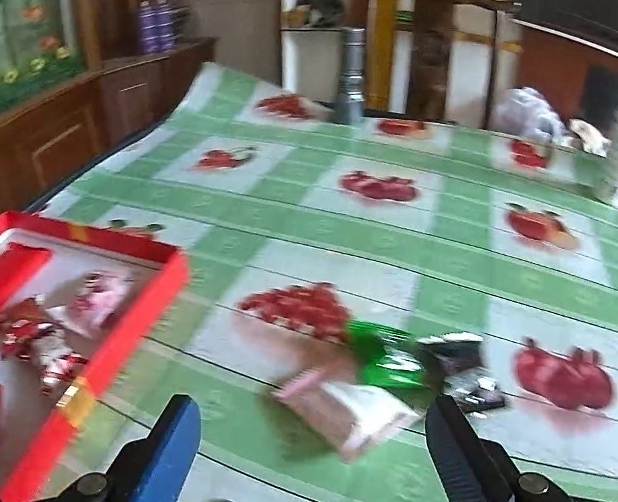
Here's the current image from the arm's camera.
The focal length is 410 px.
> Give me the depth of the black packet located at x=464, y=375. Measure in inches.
8.9 in
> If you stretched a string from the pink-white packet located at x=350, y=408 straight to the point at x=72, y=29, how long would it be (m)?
1.495 m
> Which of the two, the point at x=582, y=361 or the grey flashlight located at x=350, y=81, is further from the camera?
The grey flashlight located at x=350, y=81
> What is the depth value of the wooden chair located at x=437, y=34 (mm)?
990 mm
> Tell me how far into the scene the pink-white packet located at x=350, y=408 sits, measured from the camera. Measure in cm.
20.9 cm
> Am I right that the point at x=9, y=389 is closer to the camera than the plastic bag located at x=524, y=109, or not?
Yes
